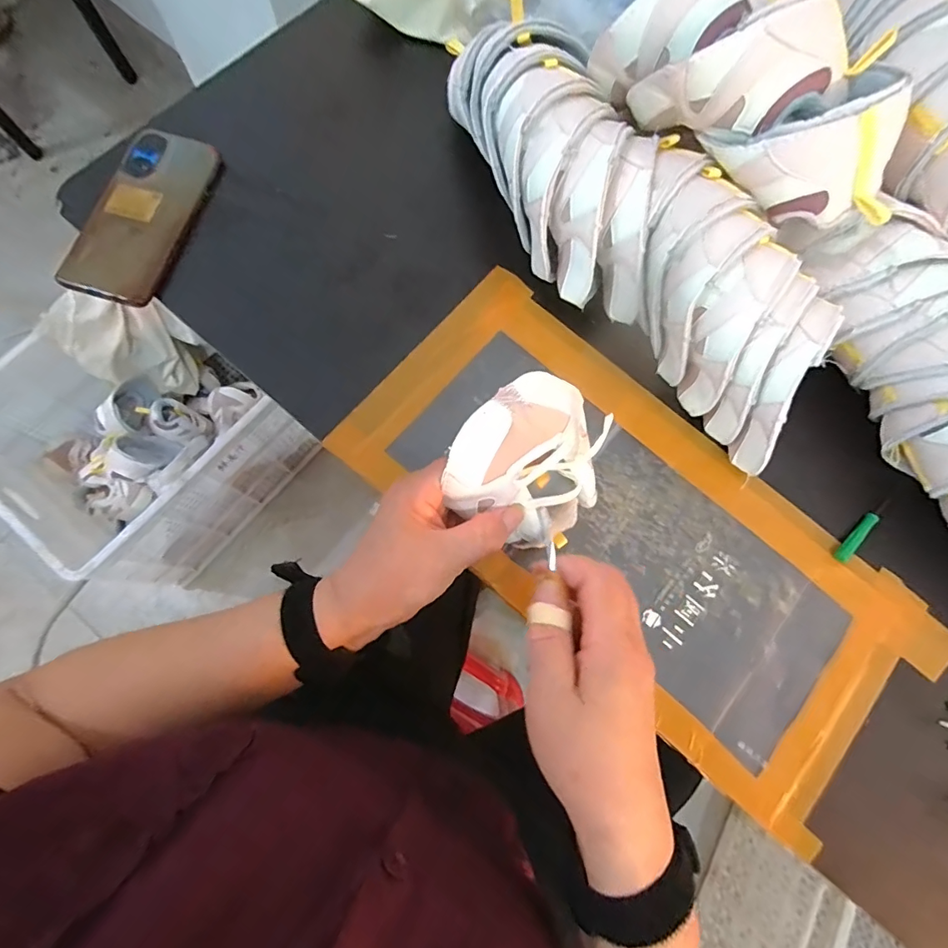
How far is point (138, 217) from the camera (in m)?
0.403
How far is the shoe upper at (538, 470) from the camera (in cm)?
30.6
